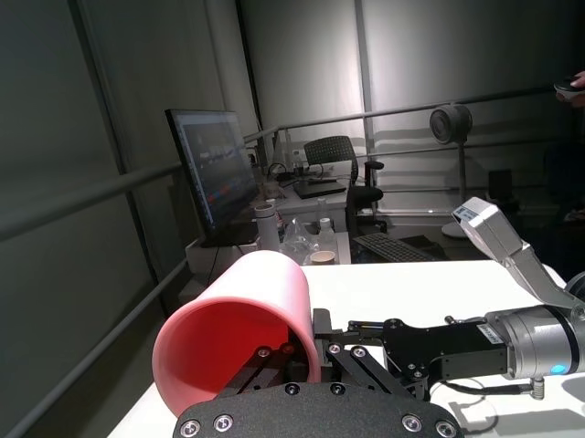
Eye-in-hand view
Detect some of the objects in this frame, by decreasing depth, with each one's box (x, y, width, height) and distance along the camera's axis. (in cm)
black office chair: [304, 136, 83, 99]; 332.8 cm
black standing fan: [430, 104, 43, 134]; 260.8 cm
black laptop: [293, 181, 53, 18]; 186.4 cm
clear plastic bottle: [316, 197, 14, 29]; 150.3 cm
black keyboard: [353, 233, 84, 30]; 134.5 cm
clear plastic bag: [281, 217, 38, 48]; 120.9 cm
clear plastic bottle: [317, 218, 22, 46]; 120.5 cm
gray tumbler: [254, 203, 26, 49]; 117.5 cm
black computer monitor: [165, 110, 93, 127]; 117.2 cm

